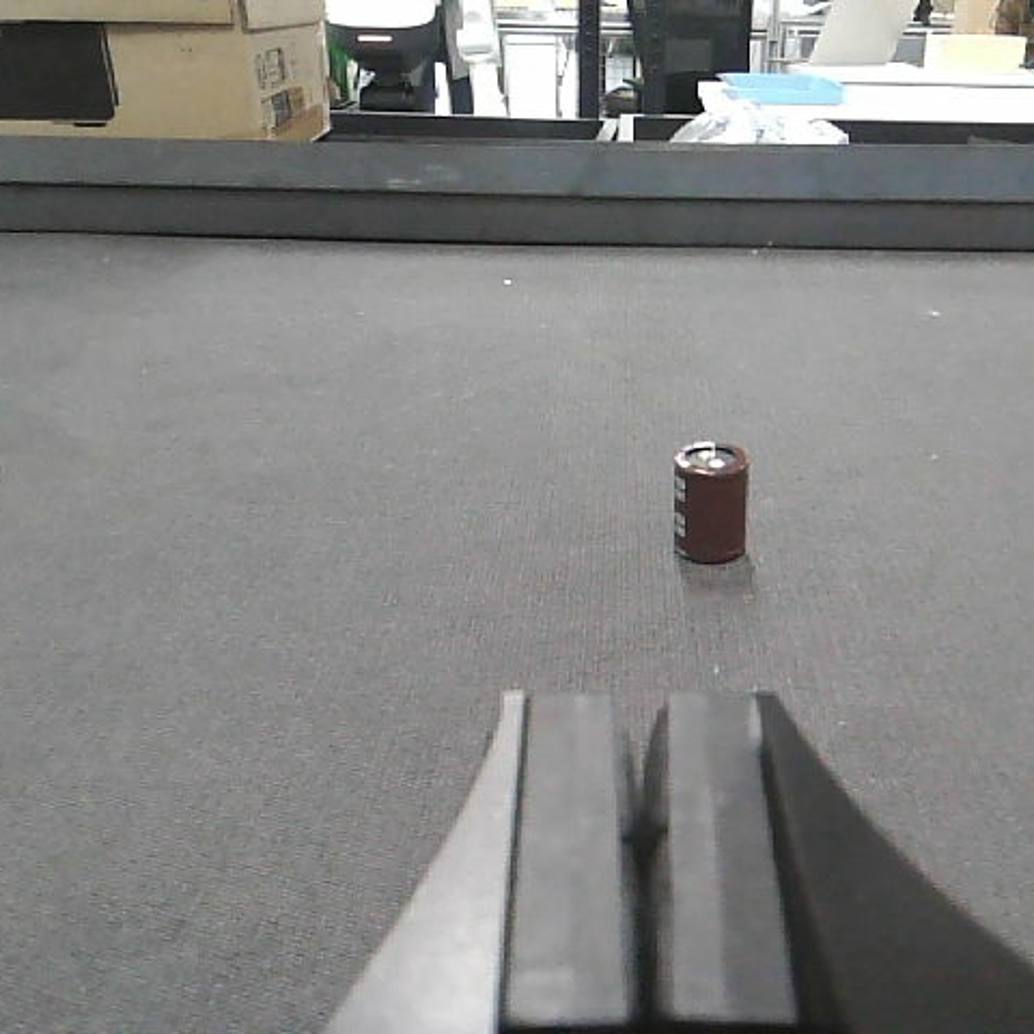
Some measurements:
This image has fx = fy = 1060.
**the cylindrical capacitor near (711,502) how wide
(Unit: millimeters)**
Somewhere near 29 millimeters.

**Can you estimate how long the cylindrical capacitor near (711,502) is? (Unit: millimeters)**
close to 51 millimeters

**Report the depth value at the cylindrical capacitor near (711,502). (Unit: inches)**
It's roughly 16.7 inches from the lens.

